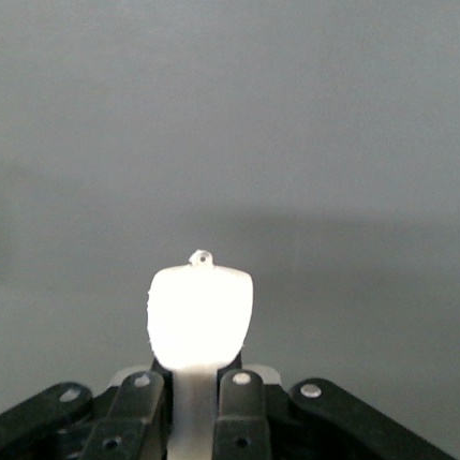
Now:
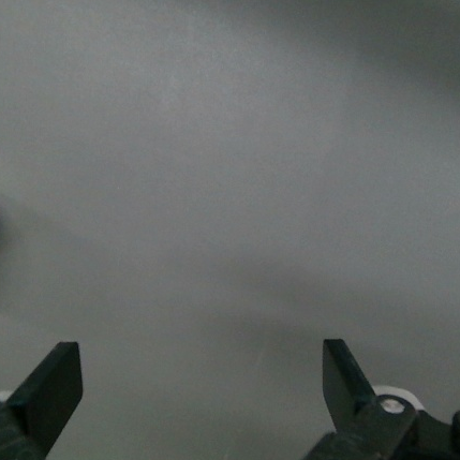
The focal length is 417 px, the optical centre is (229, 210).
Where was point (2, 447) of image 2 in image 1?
on the gripper
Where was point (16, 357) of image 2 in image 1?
[29, 327]
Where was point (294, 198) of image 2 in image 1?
[298, 76]
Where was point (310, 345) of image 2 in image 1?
[346, 239]
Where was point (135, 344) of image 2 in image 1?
hidden
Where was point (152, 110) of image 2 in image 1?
[110, 4]
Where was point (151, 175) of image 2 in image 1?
[127, 85]
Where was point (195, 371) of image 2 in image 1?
hidden
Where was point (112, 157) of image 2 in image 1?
[75, 73]
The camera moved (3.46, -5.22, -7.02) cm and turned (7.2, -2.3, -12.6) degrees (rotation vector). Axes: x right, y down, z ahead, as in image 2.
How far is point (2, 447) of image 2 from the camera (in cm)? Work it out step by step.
In image 1: it moves with the camera, so can't triangulate
Depth ≈ 9.0 cm
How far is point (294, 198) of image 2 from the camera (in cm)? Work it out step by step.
In image 1: (298, 76)
Lens distortion: small
Without the rotation = (298, 76) rotated by (-7.2, 2.3, 12.6) degrees = (334, 150)
Shift in y = 150 - 198 = -48 px
Pixels from centre = 150 - 210 = -60 px
Depth = (focal length · move down - pixels from centre · move ahead) / shift = (417 · (-5.22) - (-60) · (-7.02)) / (-48) = (-2176.74 - 421.2) / (-48) = -2597.94 / (-48) = 54.1 cm
